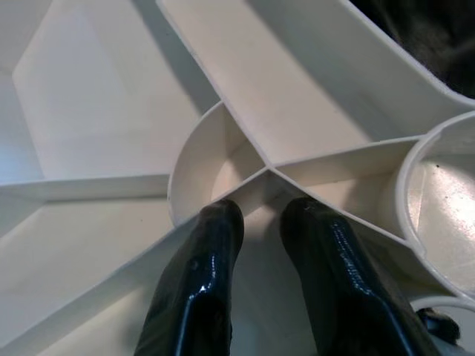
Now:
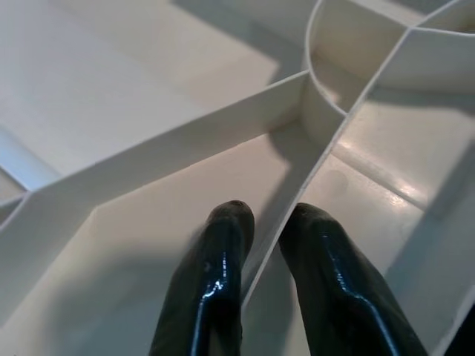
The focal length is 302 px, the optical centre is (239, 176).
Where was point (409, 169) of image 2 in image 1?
hidden
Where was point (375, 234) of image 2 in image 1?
hidden
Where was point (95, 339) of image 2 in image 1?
out of view
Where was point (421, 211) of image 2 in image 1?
hidden
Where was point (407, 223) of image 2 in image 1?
hidden
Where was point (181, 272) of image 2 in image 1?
on the gripper
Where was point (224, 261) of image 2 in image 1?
on the gripper
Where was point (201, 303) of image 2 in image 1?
on the gripper
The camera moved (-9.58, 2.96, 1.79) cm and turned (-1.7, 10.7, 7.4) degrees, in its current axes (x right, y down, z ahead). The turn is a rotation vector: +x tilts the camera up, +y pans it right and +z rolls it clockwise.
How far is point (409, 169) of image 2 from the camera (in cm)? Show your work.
Match in image 1: hidden, so can't triangulate
Estimated depth ≈ 11.6 cm
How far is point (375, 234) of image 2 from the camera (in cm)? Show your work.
Match in image 1: hidden, so can't triangulate
Estimated depth ≈ 11.0 cm
